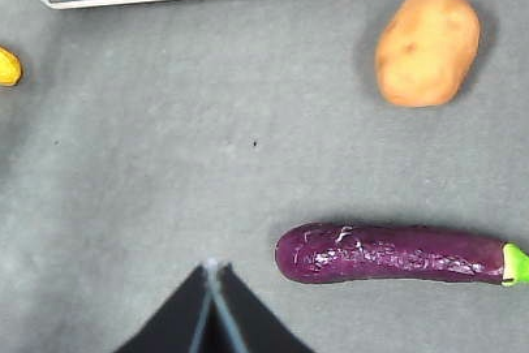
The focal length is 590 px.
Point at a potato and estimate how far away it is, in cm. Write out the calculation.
Pixel: (429, 43)
Edges: (385, 29), (467, 69)
Apparent span = √((467 - 385)² + (69 - 29)²) = 91 px
Actual span ≈ 6.2 cm
Depth = focal length · actual span / apparent span = 590 · 6.2 / 91 = 40.2 cm
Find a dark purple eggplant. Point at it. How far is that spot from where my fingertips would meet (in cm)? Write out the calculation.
Where the fingertips would meet: pixel (217, 278), depth ≈ 13.4 cm
Dark purple eggplant: pixel (315, 252), depth ≈ 39.3 cm
Forward = object depth - fingertip depth = 39.3 - 13.4 = 25.9 cm
Right of the fingertips ≈ 6.6 cm
Down from the fingertips ≈ 3.3 cm
Total distance = √(forward² + right² + down²) = √(25.9² + 6.6² + 3.3²) = 26.9 cm
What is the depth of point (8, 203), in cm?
58.8
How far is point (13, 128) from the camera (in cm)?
62.5
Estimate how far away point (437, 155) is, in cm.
42.4
